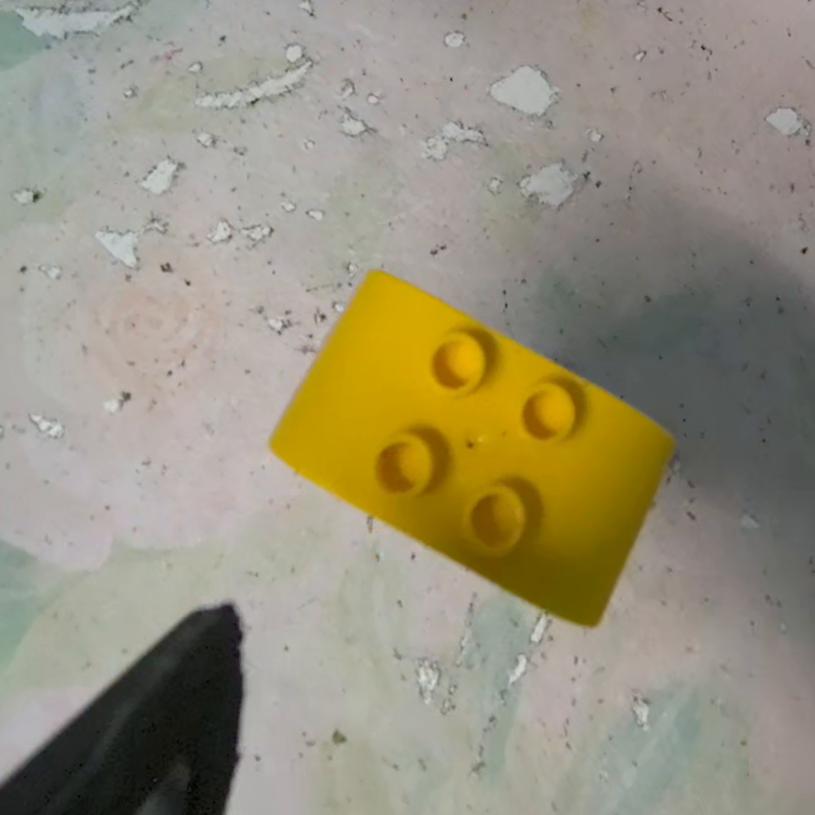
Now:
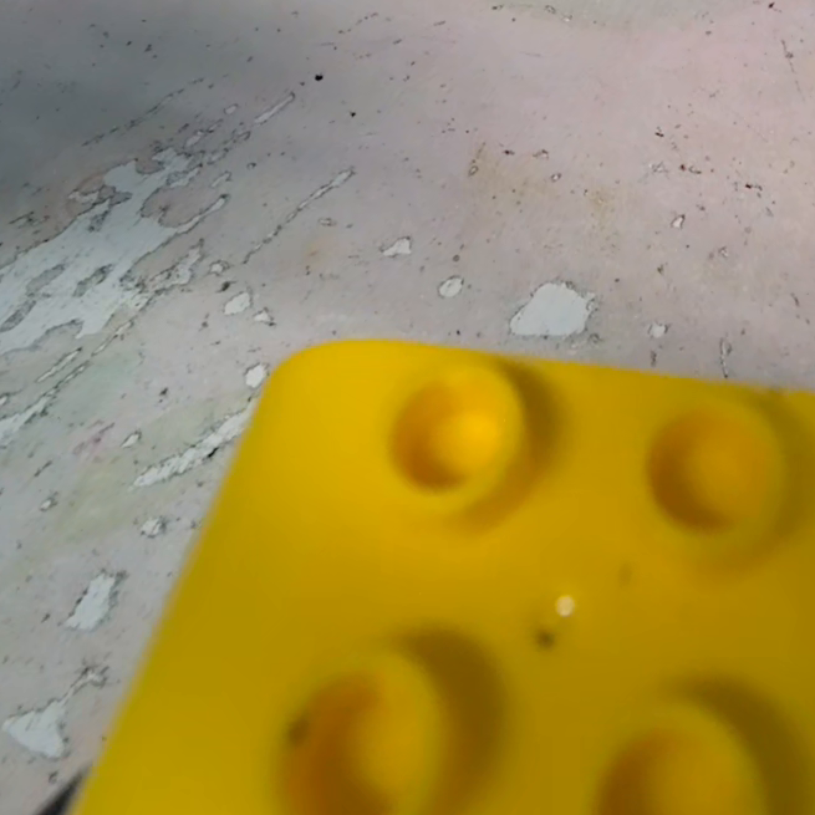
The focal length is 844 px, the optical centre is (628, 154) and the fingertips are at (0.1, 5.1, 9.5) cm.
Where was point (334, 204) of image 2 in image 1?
out of view
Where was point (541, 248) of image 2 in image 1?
[531, 34]
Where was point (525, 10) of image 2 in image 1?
out of view
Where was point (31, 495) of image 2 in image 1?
[118, 82]
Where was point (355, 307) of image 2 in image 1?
[378, 27]
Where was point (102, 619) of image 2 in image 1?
[166, 190]
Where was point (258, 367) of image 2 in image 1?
[296, 46]
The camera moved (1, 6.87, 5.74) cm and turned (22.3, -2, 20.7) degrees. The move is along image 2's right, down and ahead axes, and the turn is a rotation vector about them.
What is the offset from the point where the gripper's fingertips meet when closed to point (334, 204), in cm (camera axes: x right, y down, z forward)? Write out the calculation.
In image 1: out of view, so can't triangulate
Depth ≈ 27.6 cm
Right of the camera ≈ -9.7 cm
Down from the camera ≈ 1.5 cm
From the fingertips = (right, down, depth) - fingertips = (-9.7, 1.5, 27.6) - (0.1, 5.1, 9.5) = (-9.8, -3.6, 18.1) cm
Would the fingertips close on that exact spot? no
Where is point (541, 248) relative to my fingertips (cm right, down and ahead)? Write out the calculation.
In image 1: (531, 34)
Lens distortion: small, but non-square pixels can throw off triangulation
Depth ≈ 25.9 cm
Right of the camera ≈ -2.7 cm
Down from the camera ≈ 2.7 cm
From the fingertips = (right, down, depth) - fingertips = (-2.7, 2.7, 25.9) - (0.1, 5.1, 9.5) = (-2.8, -2.4, 16.4) cm
Would the fingertips close on that exact spot? no
